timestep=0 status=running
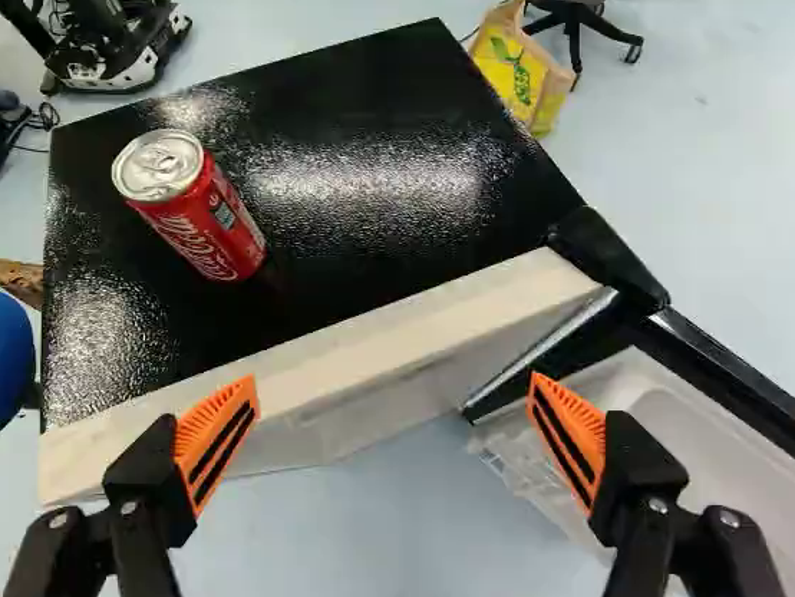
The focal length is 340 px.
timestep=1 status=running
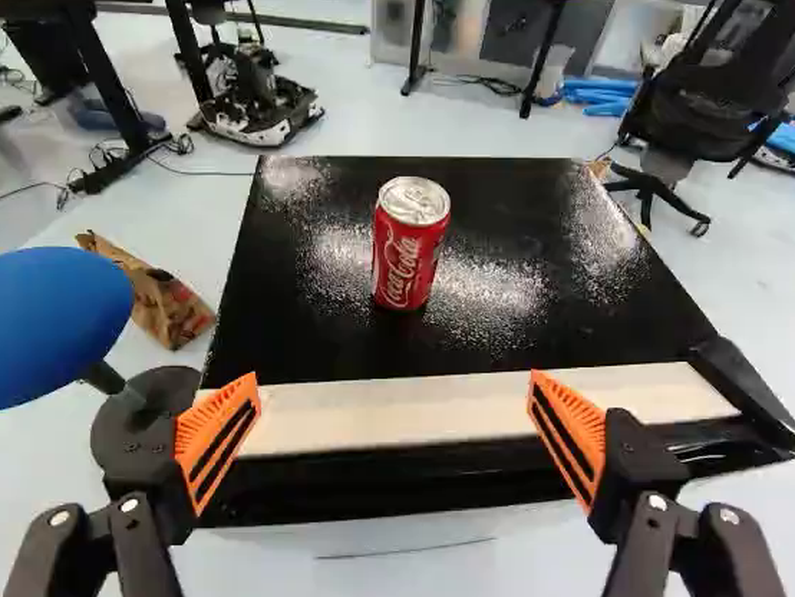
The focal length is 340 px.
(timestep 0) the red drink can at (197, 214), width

approx. 2.3 inches

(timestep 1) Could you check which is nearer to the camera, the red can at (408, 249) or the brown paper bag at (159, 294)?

the red can

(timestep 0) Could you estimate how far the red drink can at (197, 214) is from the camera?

approx. 8.5 inches

